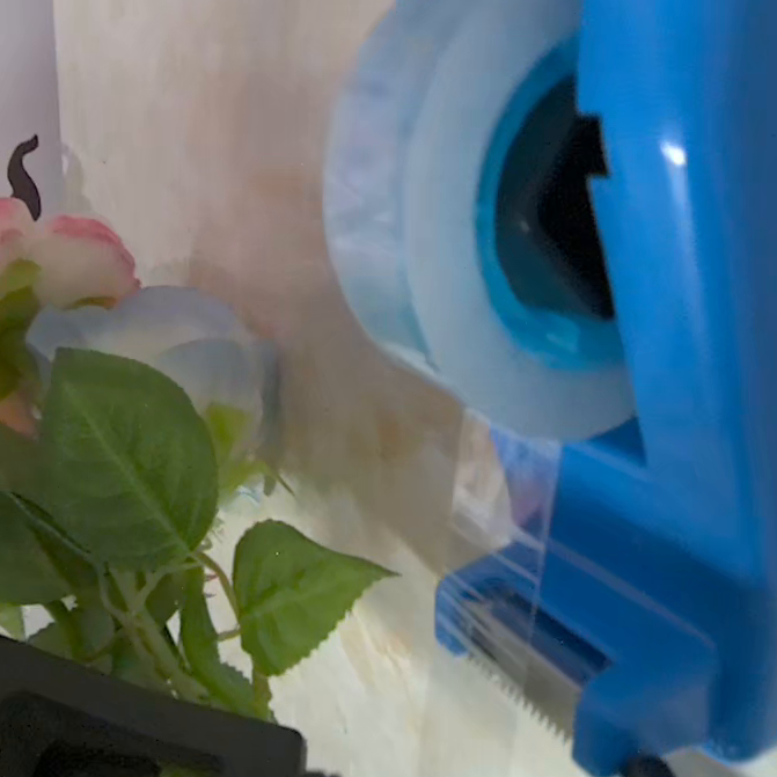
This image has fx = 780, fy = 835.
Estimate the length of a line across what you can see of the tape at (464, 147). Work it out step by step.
True size ≈ 2.8 cm
Edges: (325, 214), (583, 187)
Apparent size = √((583 - 325)² + (214 - 187)²) = 259 px
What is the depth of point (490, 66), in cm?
7.4
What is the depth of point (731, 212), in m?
0.074
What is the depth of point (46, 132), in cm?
58.1
